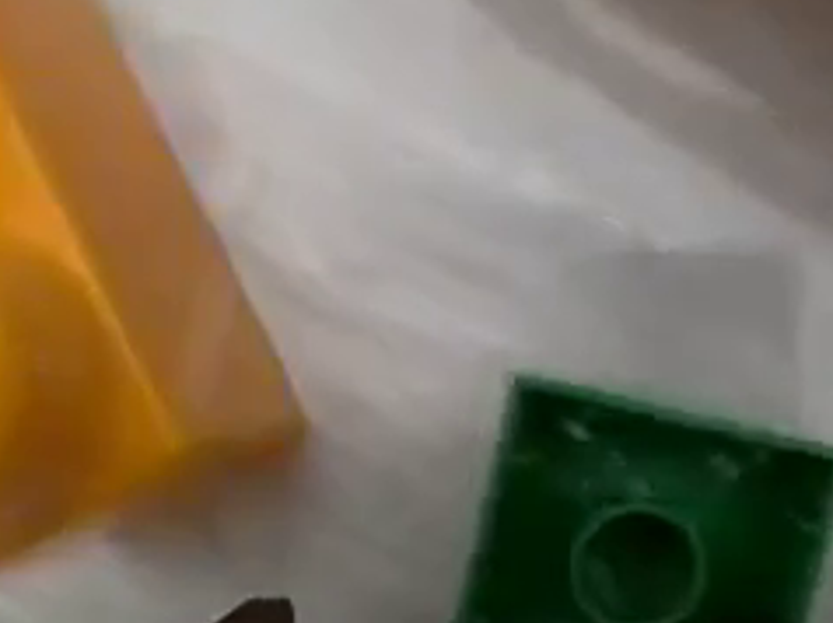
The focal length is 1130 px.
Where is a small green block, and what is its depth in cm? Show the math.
Position in the image: (663, 509)
Edges: (482, 534), (805, 611)
Size in pixels = sqrt((805 - 482)**2 + (611 - 534)**2) = 332 px
Physical size ~ 3.3 cm
Distance = focal length * physical size / size in pixels = 1130 * 3.3 / 332 = 11.2 cm
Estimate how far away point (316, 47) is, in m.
0.139
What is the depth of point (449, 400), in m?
0.139
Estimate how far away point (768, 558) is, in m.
0.111
